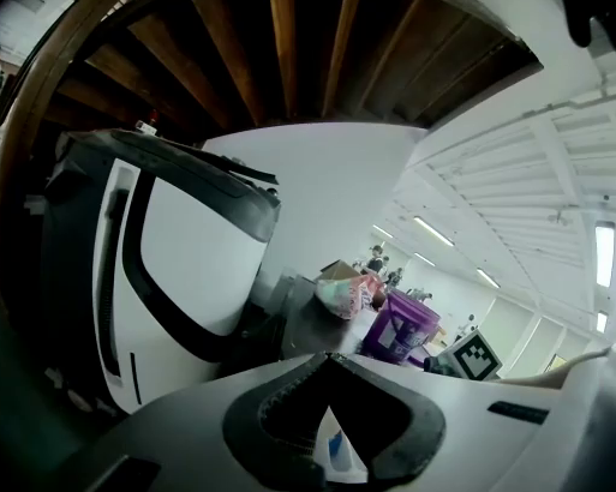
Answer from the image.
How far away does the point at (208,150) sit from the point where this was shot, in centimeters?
148.5 centimeters
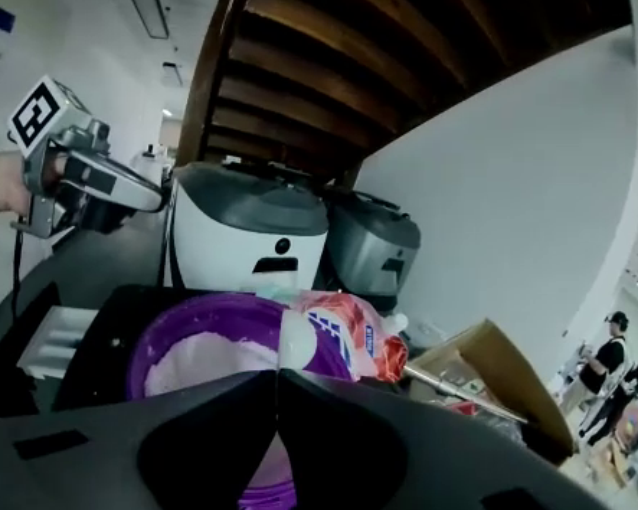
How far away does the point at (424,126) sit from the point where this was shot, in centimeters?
128.3 centimeters
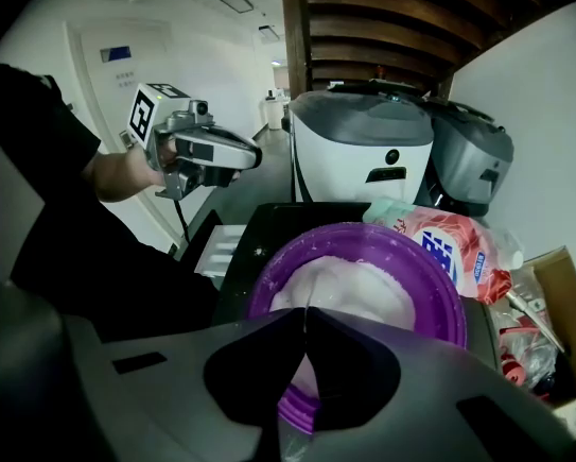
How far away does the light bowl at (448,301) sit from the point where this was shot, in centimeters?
8.8 centimeters
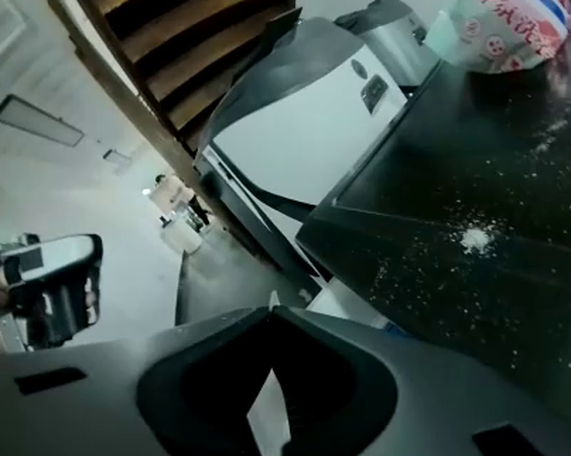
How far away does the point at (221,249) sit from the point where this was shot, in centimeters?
302.0 centimeters
